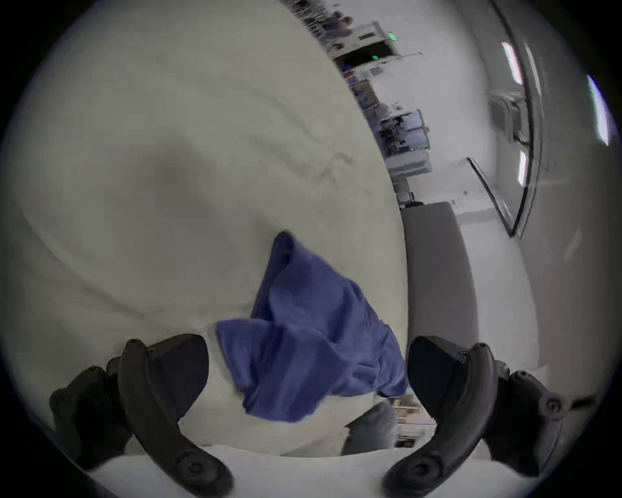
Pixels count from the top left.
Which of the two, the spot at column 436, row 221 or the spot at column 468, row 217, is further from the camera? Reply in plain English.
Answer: I'd go with the spot at column 468, row 217.
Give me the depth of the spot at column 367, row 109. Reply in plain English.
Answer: The spot at column 367, row 109 sits about 4.75 m away.
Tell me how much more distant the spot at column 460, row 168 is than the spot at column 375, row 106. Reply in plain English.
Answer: The gap is 1.07 m.
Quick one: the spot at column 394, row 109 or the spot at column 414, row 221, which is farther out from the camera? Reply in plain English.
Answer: The spot at column 394, row 109.
